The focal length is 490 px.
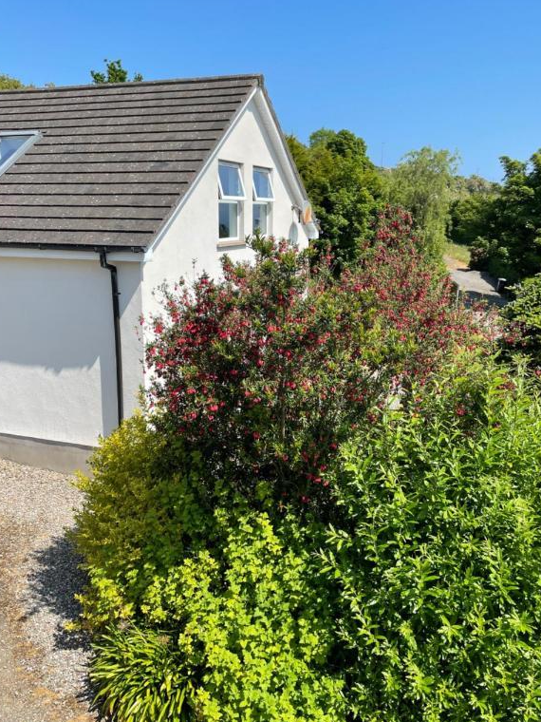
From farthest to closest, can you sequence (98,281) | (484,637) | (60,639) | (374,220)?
(374,220) → (98,281) → (60,639) → (484,637)

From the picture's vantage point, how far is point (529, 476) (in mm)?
3943

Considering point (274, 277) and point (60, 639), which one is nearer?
point (274, 277)

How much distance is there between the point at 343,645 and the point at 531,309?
650 centimetres

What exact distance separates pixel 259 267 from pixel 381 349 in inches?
52.0

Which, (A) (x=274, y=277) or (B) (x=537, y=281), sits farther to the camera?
(B) (x=537, y=281)

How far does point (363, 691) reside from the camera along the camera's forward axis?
4029mm

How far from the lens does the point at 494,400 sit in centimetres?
416

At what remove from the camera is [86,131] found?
980 centimetres

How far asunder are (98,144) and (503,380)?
8.58m

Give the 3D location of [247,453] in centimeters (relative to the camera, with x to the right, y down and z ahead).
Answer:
(-24, 97, 523)

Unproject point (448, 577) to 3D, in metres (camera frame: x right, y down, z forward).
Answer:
(1.35, 1.63, 3.79)

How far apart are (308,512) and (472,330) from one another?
4.81 meters

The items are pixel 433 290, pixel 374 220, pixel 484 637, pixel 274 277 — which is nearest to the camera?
pixel 484 637

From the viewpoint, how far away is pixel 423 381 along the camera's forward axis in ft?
17.0

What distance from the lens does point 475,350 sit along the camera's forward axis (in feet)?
18.6

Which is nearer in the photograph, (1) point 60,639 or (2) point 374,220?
(1) point 60,639

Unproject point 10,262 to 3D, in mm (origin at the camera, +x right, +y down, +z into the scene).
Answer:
(-4201, -1600, 7983)

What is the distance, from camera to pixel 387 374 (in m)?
4.45

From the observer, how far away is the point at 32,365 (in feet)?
27.2

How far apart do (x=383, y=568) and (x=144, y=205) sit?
20.7ft

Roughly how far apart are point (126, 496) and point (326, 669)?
271 centimetres

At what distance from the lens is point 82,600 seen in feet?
17.0
